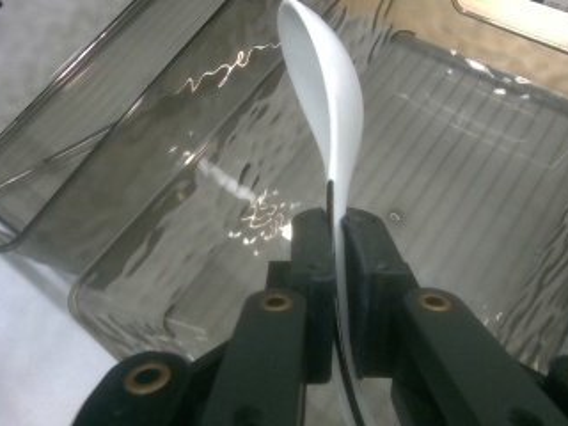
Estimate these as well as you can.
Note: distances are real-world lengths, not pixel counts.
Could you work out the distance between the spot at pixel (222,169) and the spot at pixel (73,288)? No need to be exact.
Roughly 8 centimeters.
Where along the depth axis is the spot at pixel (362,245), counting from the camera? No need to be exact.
Roughly 8 centimeters.
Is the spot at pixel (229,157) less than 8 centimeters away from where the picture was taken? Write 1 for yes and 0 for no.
0
